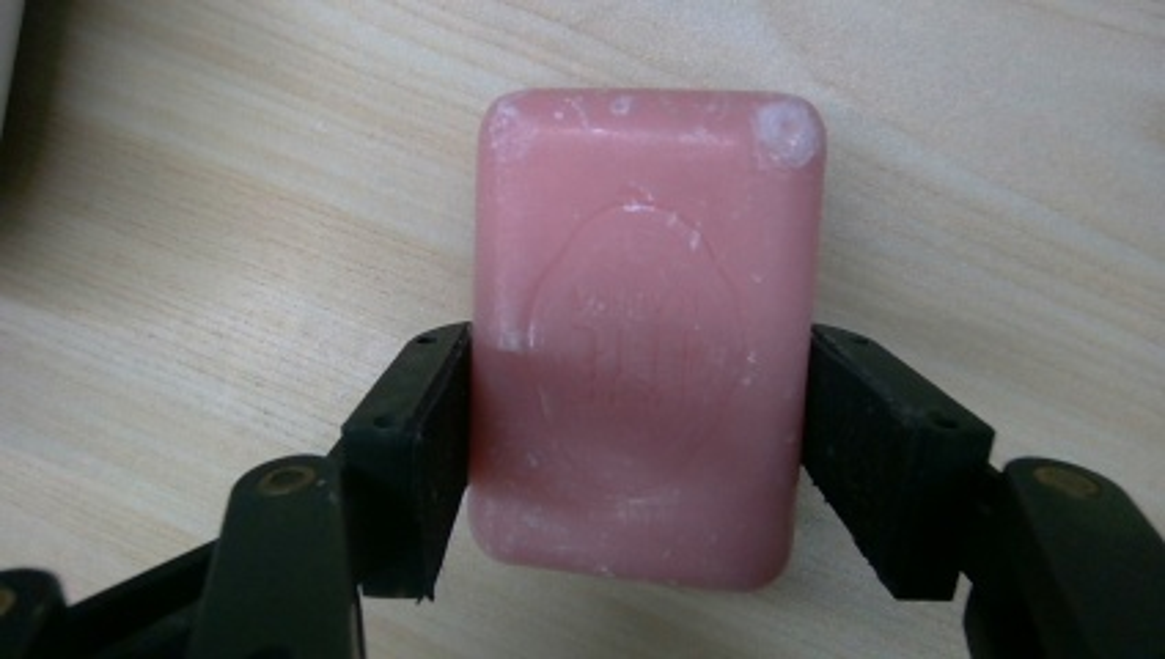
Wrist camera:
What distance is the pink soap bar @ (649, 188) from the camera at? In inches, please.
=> about 3.1in
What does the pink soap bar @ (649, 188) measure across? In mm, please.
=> about 46mm
